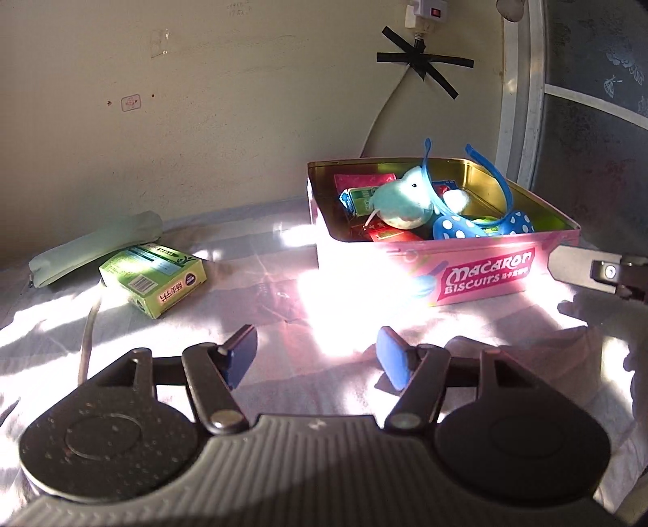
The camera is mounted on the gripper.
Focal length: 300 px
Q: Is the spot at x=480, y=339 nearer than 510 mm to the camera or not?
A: yes
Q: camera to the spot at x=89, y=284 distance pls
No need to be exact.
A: 311 mm
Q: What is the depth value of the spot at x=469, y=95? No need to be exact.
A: 501 mm
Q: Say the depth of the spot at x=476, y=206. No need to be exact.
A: 459 mm
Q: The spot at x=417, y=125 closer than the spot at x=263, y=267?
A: no
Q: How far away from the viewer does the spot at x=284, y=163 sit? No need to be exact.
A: 489 mm
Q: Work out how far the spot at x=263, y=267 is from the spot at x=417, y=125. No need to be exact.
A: 410 mm
